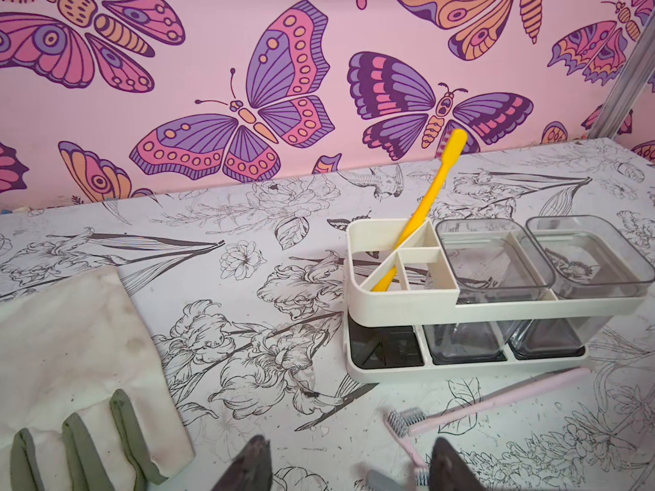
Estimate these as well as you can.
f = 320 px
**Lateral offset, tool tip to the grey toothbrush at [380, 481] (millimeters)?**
Right 22 mm.

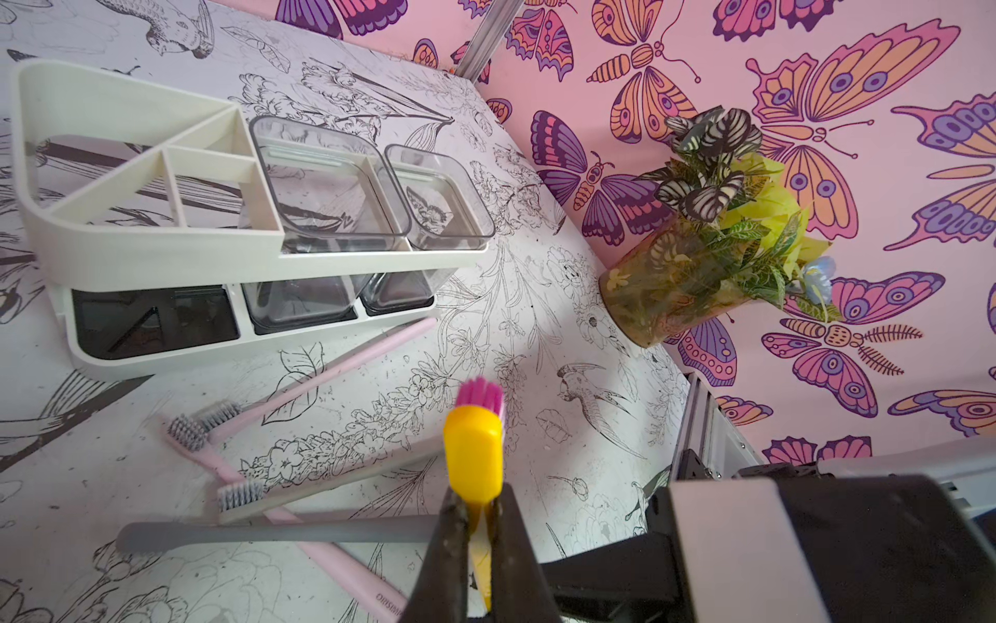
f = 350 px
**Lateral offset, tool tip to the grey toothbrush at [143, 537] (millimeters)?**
Left 155 mm.

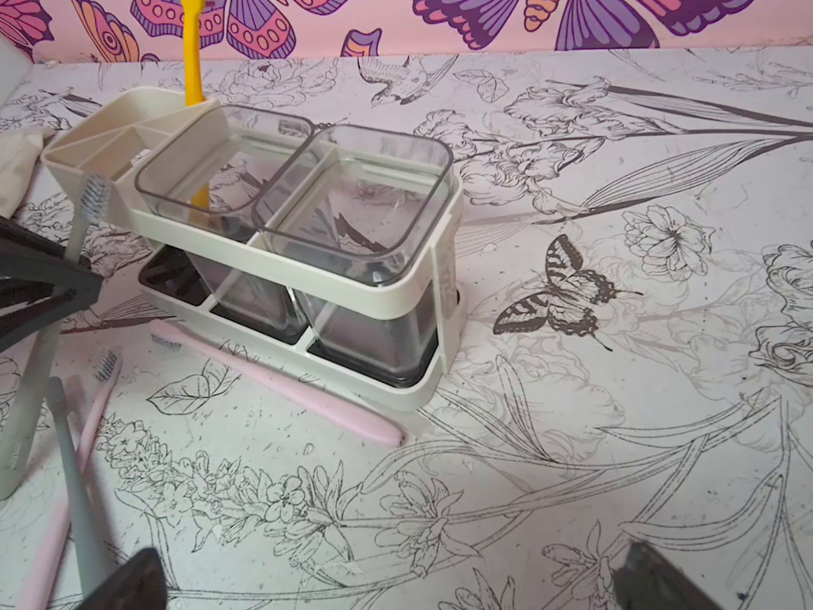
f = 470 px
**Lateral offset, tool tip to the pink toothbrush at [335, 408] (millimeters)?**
Left 33 mm.

